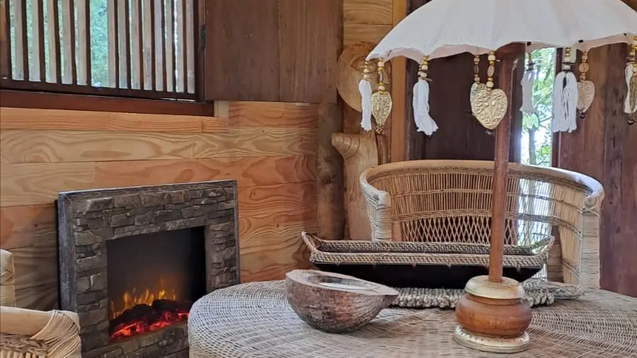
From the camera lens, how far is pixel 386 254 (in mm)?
1201

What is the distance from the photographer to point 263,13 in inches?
83.1

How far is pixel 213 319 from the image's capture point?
1.09 meters

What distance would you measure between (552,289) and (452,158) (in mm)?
1496

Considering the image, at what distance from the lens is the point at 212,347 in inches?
38.1

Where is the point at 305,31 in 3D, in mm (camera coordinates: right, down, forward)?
(-53, -595, 2275)

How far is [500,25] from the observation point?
2.96 feet

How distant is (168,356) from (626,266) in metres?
1.95

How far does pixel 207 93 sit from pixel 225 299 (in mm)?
987

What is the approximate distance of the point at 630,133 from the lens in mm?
2404

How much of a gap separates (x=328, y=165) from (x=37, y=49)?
1.37 m

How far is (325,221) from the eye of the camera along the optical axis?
2570 mm

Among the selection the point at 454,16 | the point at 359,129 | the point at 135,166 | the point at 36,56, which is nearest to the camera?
the point at 454,16

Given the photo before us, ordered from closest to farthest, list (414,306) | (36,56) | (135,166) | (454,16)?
(454,16), (414,306), (36,56), (135,166)

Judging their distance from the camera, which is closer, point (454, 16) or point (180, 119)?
point (454, 16)

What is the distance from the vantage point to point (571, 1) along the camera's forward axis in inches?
36.4

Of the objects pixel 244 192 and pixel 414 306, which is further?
pixel 244 192

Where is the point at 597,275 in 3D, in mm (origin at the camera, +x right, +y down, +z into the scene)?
(807, 279, 1630)

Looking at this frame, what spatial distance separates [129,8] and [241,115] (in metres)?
0.57

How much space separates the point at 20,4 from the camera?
140 cm

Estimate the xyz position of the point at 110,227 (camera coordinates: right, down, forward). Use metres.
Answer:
(-0.59, 0.14, 1.60)

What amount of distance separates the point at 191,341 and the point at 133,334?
741 mm

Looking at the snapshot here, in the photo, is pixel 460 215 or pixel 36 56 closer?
pixel 36 56
